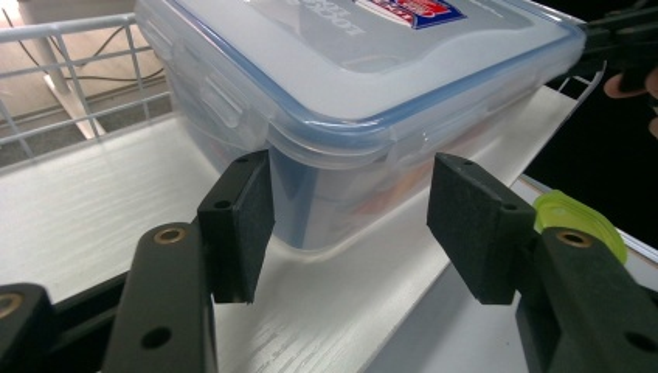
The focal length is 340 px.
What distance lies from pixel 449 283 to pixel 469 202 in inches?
12.56

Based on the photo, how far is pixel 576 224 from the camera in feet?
1.318

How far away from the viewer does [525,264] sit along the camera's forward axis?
0.075 m

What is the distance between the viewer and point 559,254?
6.5cm

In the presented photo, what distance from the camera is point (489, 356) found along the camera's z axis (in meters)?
0.328

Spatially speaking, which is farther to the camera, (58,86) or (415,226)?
(58,86)

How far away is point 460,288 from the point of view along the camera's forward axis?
1.227 ft

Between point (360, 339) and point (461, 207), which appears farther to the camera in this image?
point (360, 339)

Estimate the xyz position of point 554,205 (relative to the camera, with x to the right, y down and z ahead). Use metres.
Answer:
(0.279, 0.024, 0.414)

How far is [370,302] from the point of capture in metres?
0.130

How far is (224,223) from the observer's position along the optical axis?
79 mm

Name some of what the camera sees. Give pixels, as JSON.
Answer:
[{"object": "box", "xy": [349, 76]}, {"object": "white shelf board", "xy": [93, 202]}]

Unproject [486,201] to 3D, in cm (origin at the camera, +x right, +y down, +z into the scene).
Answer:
(3.8, 0.4, 8.2)

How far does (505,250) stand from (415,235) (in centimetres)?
7.7

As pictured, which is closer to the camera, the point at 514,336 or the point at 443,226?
the point at 443,226

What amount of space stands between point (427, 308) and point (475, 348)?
57 millimetres

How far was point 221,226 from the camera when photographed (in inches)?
3.11
